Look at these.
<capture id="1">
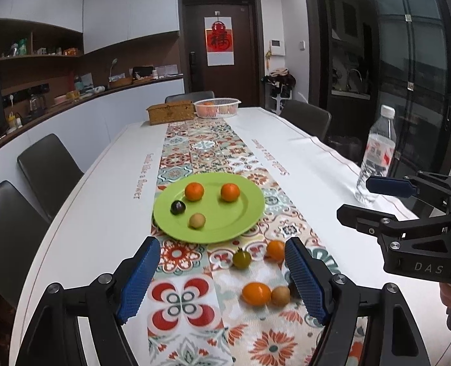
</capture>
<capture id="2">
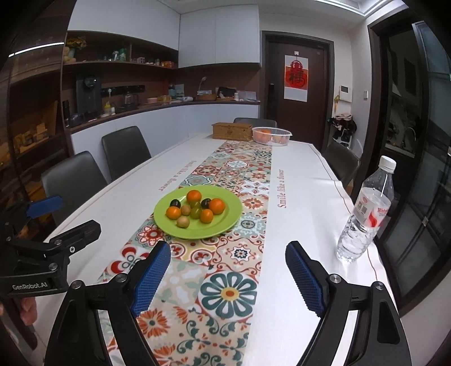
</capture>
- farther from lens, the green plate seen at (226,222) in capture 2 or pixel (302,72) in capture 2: pixel (302,72) in capture 2
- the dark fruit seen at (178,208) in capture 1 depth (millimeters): 370
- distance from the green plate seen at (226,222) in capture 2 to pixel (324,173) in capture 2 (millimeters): 532
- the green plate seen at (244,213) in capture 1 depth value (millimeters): 366
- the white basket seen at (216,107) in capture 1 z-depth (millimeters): 989
